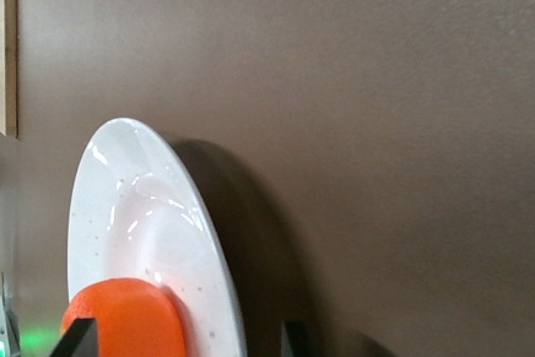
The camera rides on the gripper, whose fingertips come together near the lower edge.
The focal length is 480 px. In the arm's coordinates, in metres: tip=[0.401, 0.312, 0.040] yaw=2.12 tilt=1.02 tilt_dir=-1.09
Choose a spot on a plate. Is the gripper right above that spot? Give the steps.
Plate: pixel (195, 253)
Spot straight below the gripper: (291, 316)
Offset right in the picture ≈ -0.064 m
Offset up in the picture ≈ 0.014 m
Picture right, in the arm's axes = (cos(yaw), sin(yaw)) = (cos(2.12), sin(2.12)) = (-0.522, 0.853)
Picture up, in the arm's axes = (-sin(yaw), cos(yaw)) = (-0.853, -0.522)
Move = offset right × picture right + offset up × picture up = -0.064 × (-0.522, 0.853) + 0.014 × (-0.853, -0.522) = (0.021, -0.062) m
Goal = tip + move = (0.401, 0.312) + (0.021, -0.062) = (0.422, 0.250) m
Length of the move = √(0.021² + (-0.062)²) = 0.065 m
Lined up (within 0.02 m)? 0.065 ≥ 0.02, so no
